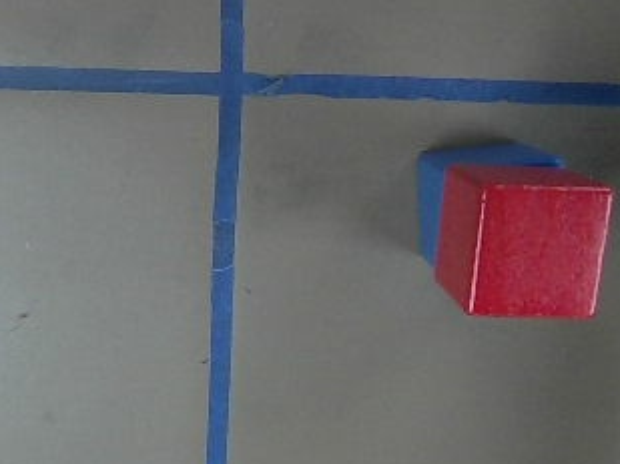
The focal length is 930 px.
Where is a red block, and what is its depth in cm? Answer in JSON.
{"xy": [524, 227], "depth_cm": 34.1}
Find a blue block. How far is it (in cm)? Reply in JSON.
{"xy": [506, 153], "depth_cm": 39.7}
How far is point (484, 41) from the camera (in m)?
0.411
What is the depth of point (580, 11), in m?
0.409
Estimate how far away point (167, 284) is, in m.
0.438
